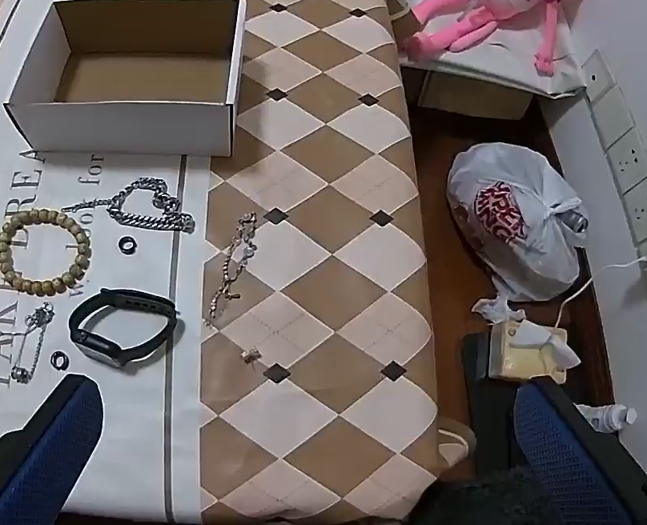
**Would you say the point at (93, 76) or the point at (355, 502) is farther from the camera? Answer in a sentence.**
The point at (93, 76) is further away.

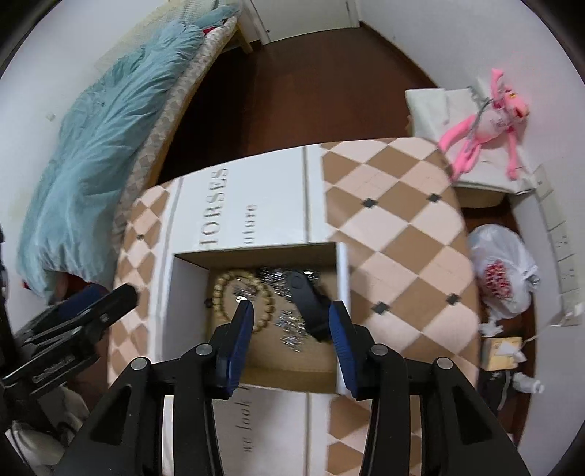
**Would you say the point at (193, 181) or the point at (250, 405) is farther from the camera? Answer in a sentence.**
The point at (193, 181) is further away.

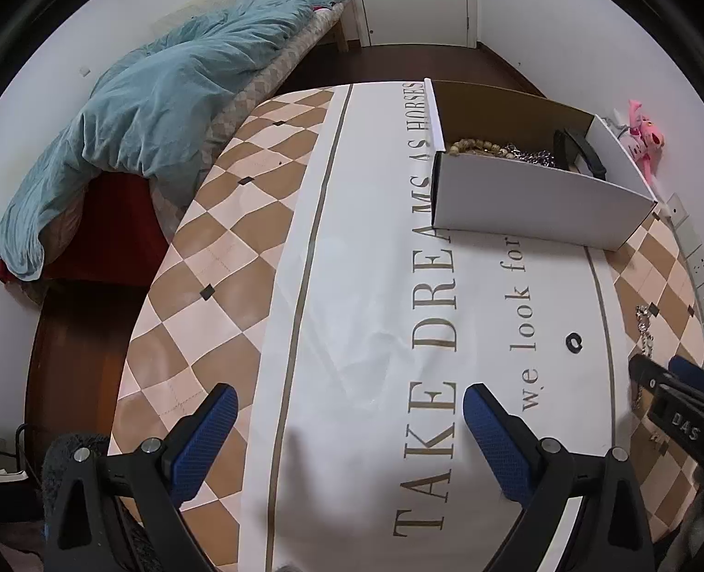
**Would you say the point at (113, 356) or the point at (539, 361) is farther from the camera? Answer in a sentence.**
The point at (113, 356) is further away.

